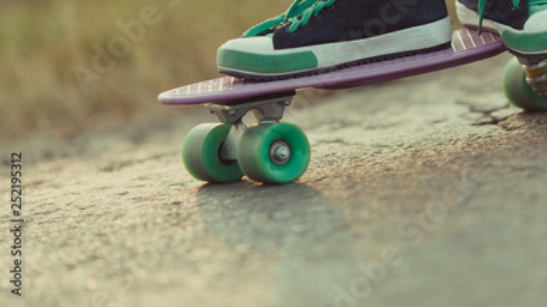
Input: Depth estimate for the black sneaker @ column 339, row 30, please. Answer in m. Format: JSON
Output: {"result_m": 1.31}
Input: Between the skateboard truck @ column 257, row 107 and the green shoelace @ column 308, row 3, how far is it? Answer in m. Format: JSON
Output: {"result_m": 0.13}
Input: How far is the skateboard @ column 467, row 44 away from the black sneaker @ column 339, row 30? Answer in m. Format: JSON
Output: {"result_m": 0.16}
Input: How far off is the spot at pixel column 515, row 23 from whoever took this picture? Answer in m. Format: JSON
Output: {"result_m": 1.32}
Input: How far does the skateboard lie from the point of view of this shot? Answer in m. Format: JSON
Output: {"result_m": 1.38}
Input: Depth of the purple skateboard deck @ column 370, row 73 from the viewer? Answer in m. Format: JSON
Output: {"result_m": 1.30}
